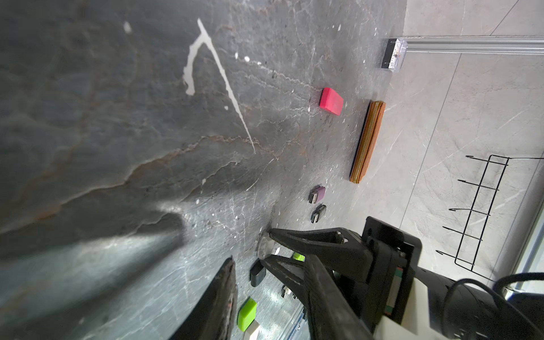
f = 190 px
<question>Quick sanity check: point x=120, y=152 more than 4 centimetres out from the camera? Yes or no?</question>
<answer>Yes.</answer>
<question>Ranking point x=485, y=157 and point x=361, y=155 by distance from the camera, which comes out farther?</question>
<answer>point x=485, y=157</answer>
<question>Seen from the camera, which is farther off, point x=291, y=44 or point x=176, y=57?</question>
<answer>point x=291, y=44</answer>
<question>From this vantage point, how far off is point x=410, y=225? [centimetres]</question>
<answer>69.8</answer>
